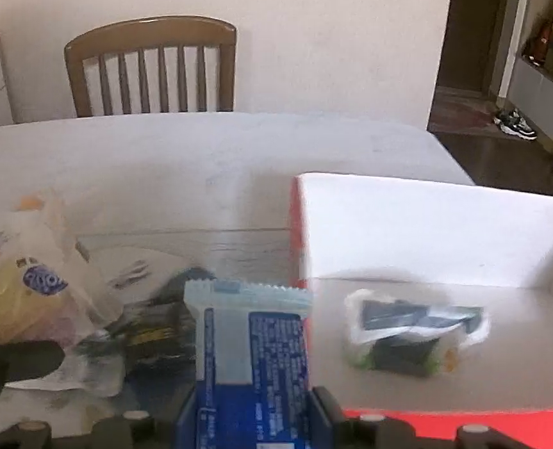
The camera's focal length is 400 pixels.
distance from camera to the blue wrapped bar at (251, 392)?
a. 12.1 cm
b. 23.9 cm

a

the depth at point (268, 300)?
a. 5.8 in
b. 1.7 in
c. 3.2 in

a

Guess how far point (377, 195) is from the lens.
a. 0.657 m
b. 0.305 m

b

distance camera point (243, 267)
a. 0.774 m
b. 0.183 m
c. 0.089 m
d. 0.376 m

d

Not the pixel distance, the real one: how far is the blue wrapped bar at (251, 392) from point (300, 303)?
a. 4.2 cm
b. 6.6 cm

a

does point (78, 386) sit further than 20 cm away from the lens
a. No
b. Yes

b

